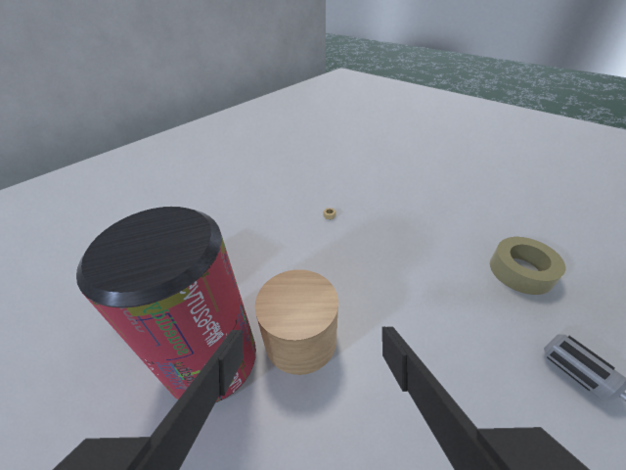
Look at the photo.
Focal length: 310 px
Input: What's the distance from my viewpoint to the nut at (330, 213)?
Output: 343 mm
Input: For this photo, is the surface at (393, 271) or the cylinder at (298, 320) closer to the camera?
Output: the cylinder at (298, 320)
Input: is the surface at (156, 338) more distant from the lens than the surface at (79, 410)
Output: nope
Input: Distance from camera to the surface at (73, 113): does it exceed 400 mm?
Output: yep
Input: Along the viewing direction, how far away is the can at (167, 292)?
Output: 130 mm
